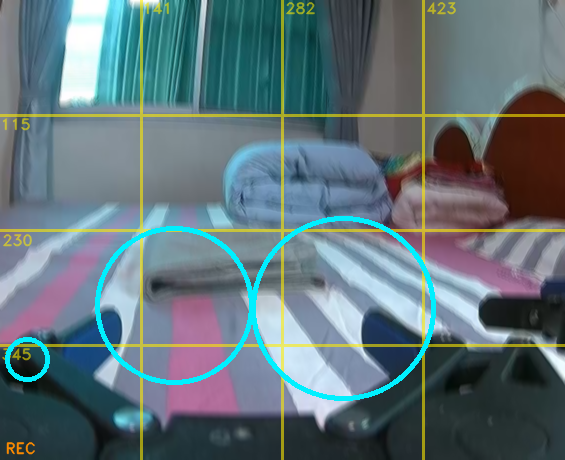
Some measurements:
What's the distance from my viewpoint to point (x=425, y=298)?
about 55.2 cm
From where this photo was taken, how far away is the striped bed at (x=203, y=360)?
about 33.3 cm
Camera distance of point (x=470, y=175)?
about 128.0 cm
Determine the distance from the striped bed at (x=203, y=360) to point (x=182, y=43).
about 194.2 cm
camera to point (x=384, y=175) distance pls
about 125.3 cm
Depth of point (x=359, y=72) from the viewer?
about 196.4 cm
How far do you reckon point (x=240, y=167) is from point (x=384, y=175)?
about 50.3 cm
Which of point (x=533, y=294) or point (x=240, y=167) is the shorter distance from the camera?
point (x=533, y=294)
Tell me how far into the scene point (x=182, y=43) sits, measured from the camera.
about 181.9 cm
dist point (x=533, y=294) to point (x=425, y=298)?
about 27.0 cm
